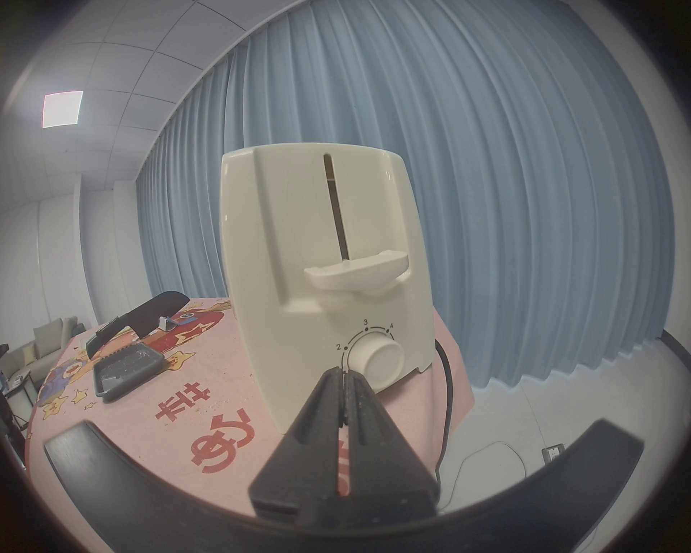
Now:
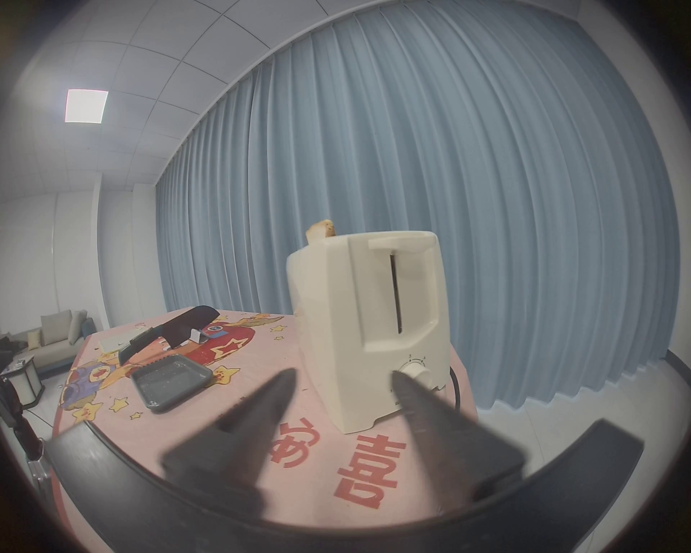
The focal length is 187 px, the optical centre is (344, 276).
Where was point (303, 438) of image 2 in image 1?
[234, 435]
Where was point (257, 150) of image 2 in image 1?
[233, 132]
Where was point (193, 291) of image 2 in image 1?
[178, 284]
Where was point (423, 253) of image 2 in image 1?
[381, 176]
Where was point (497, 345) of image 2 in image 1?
[490, 322]
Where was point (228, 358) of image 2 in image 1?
[188, 343]
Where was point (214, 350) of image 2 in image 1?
[178, 336]
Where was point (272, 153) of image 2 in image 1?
[248, 134]
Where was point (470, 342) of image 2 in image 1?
[461, 319]
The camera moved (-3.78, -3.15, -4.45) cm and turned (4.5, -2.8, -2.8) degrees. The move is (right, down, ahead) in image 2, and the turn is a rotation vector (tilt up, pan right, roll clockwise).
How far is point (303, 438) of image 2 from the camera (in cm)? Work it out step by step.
Match in image 1: (234, 435)
Lens distortion: too large to triangulate
Depth by eye: about 12.7 cm
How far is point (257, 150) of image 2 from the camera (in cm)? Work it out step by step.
Match in image 1: (233, 132)
Lens distortion: too large to triangulate
Depth by eye: about 112.9 cm
